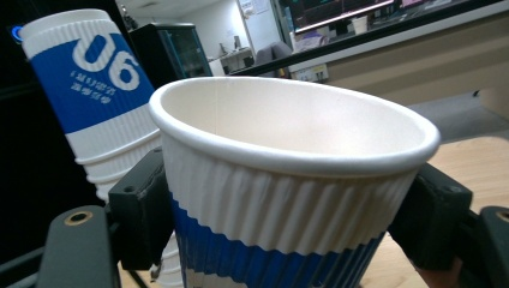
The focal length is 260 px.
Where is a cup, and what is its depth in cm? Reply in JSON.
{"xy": [276, 234], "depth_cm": 5.4}
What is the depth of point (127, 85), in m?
0.18
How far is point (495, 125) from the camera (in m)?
1.58
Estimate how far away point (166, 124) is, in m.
0.06
